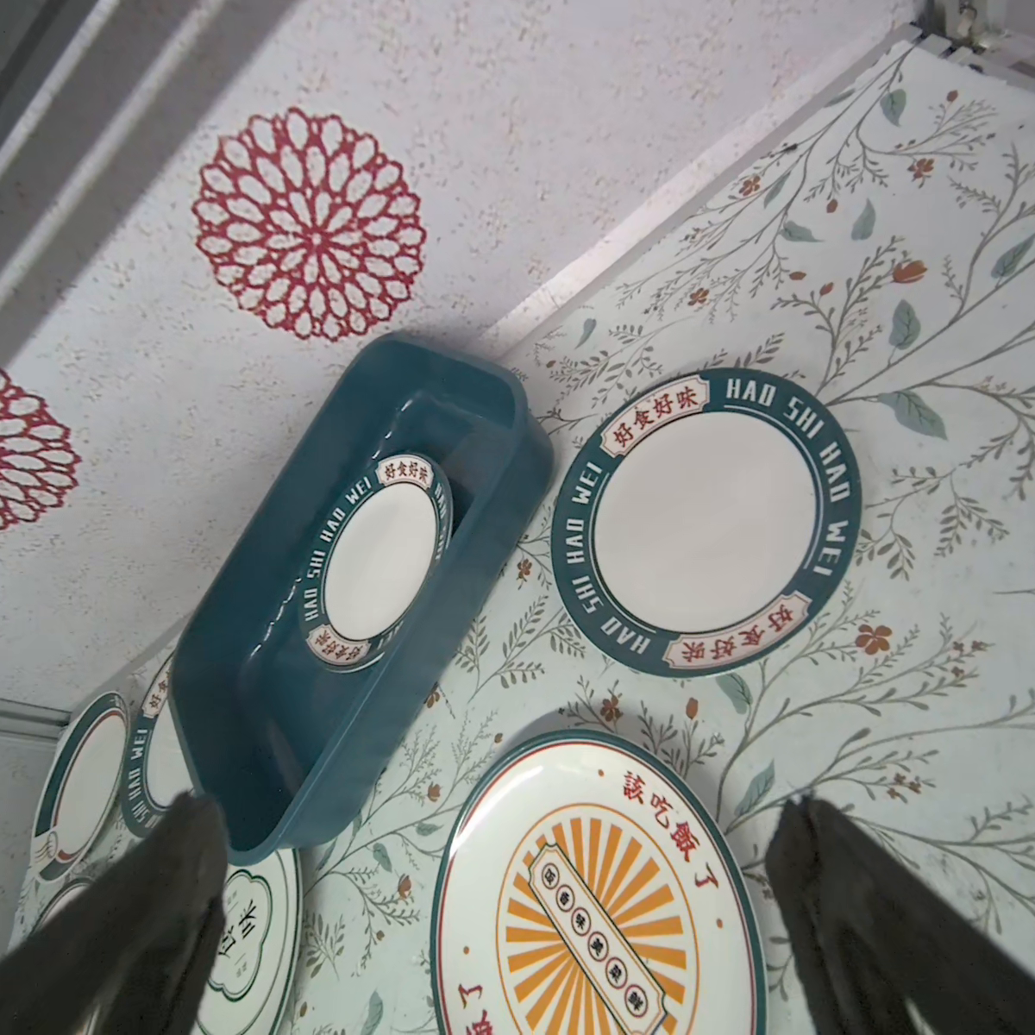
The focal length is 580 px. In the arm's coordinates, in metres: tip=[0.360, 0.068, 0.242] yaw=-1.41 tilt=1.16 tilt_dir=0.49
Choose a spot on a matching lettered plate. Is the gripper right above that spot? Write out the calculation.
Matching lettered plate: pixel (595, 929)
Where the gripper would land: (824, 877)
Offset right in the picture ≈ -0.110 m
Offset up in the picture ≈ -0.019 m
Picture right, in the arm's axes = (cos(yaw), sin(yaw)) = (cos(-1.41), sin(-1.41)) = (0.160, -0.987)
Picture up, in the arm's axes = (-sin(yaw), cos(yaw)) = (0.987, 0.160)
Move = offset right × picture right + offset up × picture up = -0.110 × (0.160, -0.987) + (-0.019) × (0.987, 0.160) = (-0.036, 0.106) m
Target = tip + move = (0.360, 0.068) + (-0.036, 0.106) = (0.324, 0.174) m
Distance to move = √((-0.036)² + 0.106²) = 0.112 m
Lined up (within 0.02 m)? 0.112 ≥ 0.02, so no
